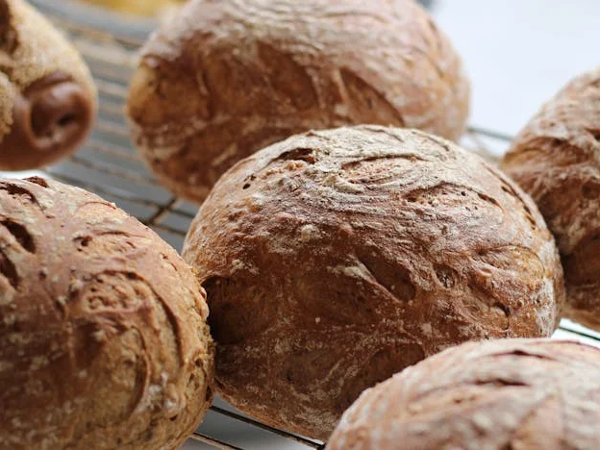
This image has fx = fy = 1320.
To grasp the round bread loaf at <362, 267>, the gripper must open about 110 millimetres.
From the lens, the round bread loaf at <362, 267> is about 416 millimetres away.
